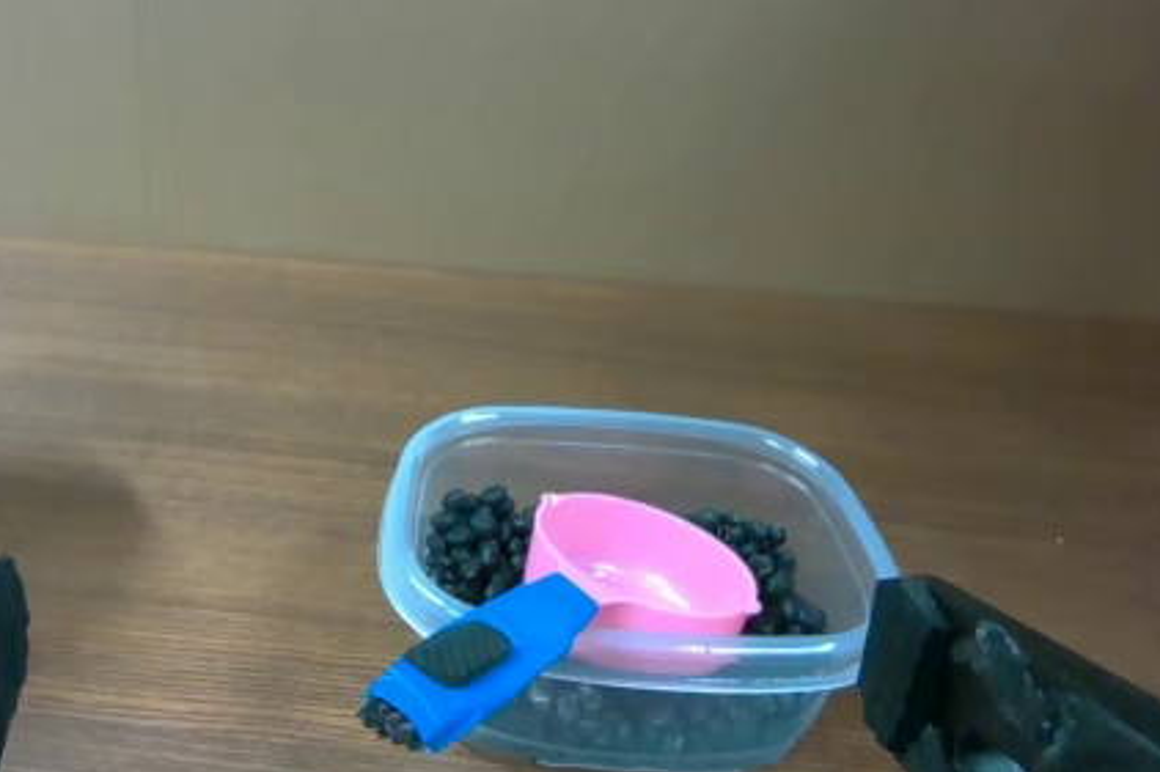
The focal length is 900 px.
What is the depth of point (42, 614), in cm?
33.0
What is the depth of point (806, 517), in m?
0.32
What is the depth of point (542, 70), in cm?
58.2
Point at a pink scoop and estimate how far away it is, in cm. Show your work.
Position in the image: (669, 581)
Opposite edges: (532, 546), (756, 590)
Apparent size = √((756 - 532)² + (590 - 546)²) = 228 px
True size ≈ 7.6 cm
Depth = focal length × true size / apparent size = 900 × 7.6 / 228 = 30.0 cm
